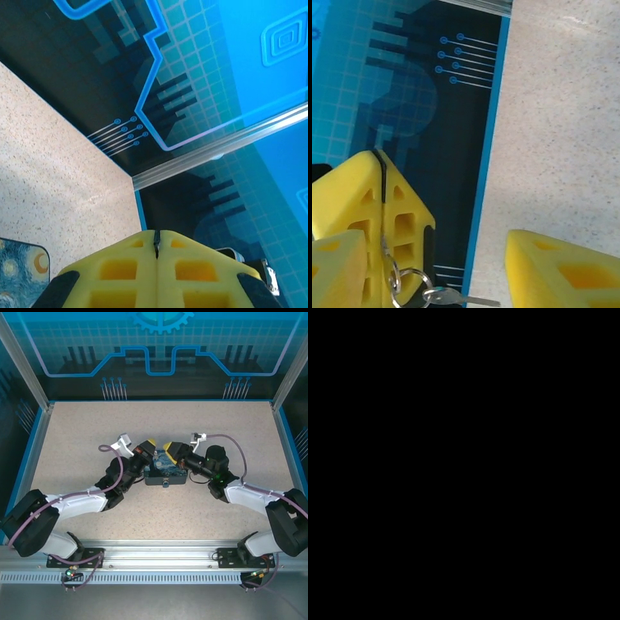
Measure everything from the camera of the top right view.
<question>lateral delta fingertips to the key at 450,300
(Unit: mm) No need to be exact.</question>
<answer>9 to the right</answer>
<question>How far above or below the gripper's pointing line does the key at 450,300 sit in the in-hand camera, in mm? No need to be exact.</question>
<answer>81 down</answer>
